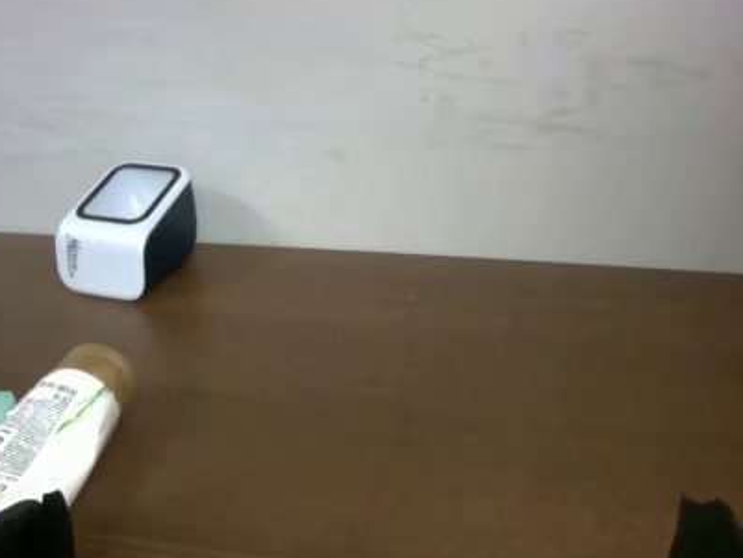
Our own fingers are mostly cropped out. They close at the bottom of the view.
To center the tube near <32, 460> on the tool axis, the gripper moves 16.3 cm to the left and 11.8 cm down.
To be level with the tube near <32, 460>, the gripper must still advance 17.1 cm.
